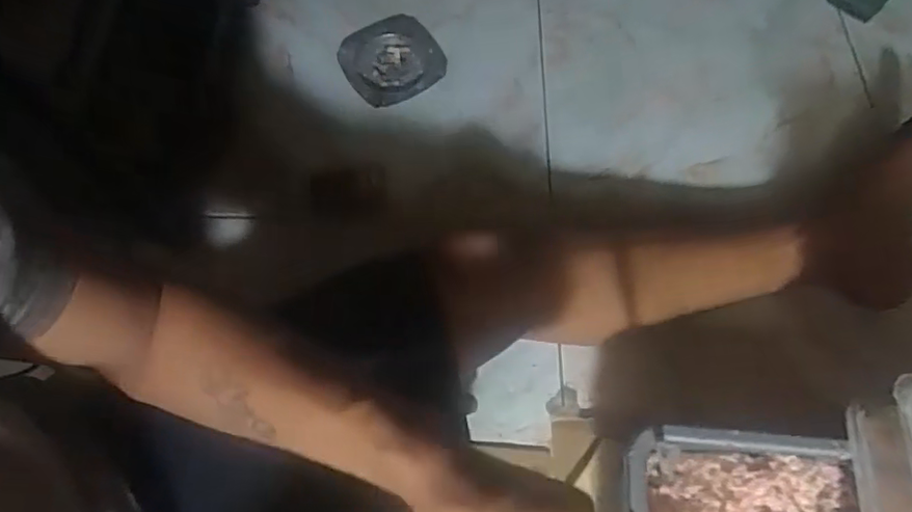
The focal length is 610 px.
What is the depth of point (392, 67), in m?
0.757
